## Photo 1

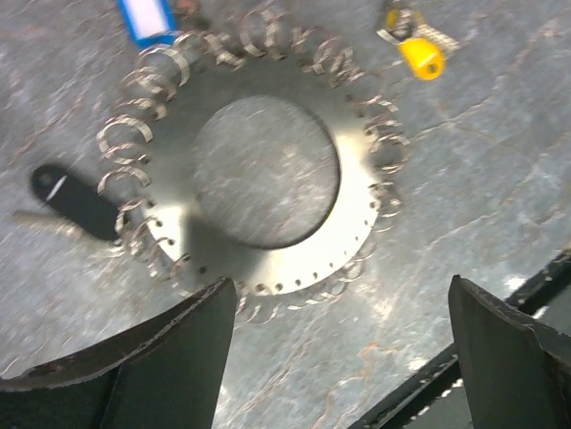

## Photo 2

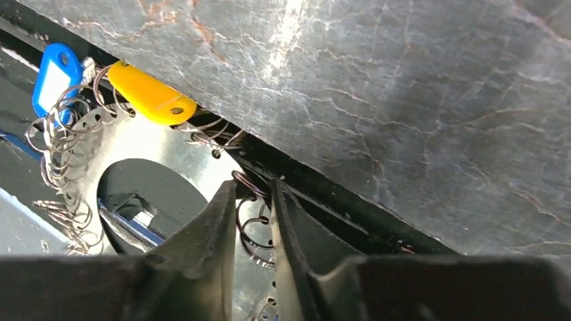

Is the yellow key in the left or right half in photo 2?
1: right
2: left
2: left
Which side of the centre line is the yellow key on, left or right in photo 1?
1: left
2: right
2: right
